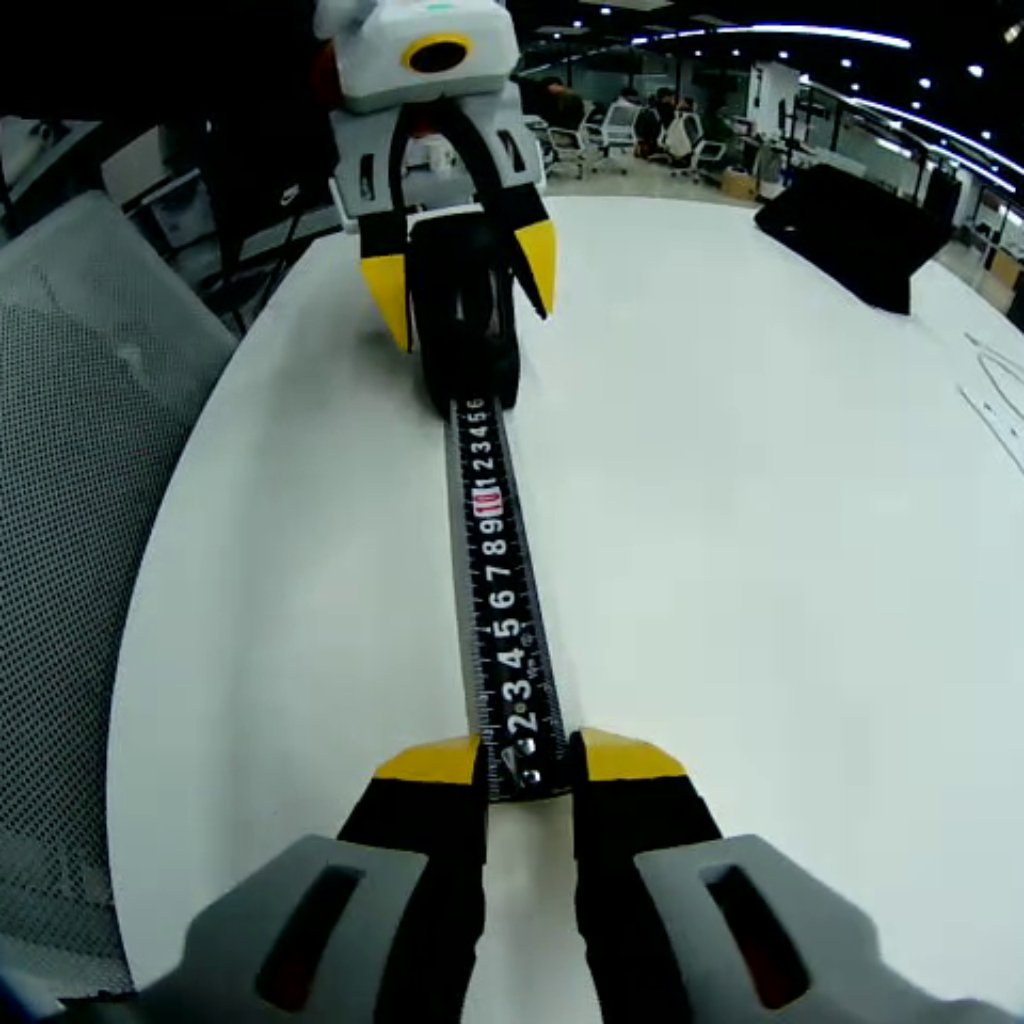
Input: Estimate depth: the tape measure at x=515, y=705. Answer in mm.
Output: 121 millimetres
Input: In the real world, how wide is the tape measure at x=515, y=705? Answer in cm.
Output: 2.5 centimetres
